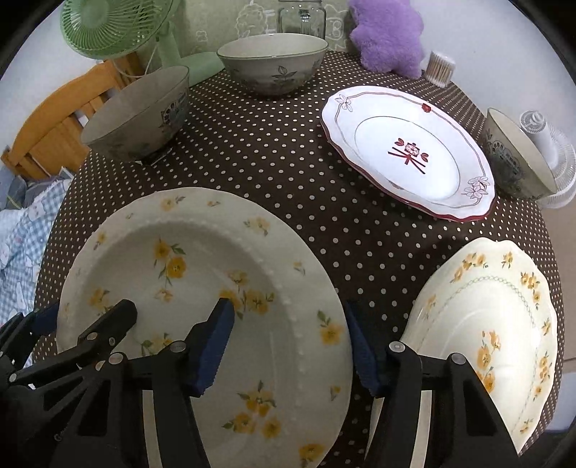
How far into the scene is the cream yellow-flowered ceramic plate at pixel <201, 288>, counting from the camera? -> Close to 127 millimeters.
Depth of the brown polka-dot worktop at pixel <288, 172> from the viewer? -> 171 millimeters or so.
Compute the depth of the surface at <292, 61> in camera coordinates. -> 153 millimeters.
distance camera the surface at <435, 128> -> 178 millimeters, roughly.
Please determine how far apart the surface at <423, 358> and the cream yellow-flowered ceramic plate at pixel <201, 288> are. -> It's about 124 millimeters.
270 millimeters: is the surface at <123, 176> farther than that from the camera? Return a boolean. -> False
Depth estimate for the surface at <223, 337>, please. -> I'd say 95 millimeters.
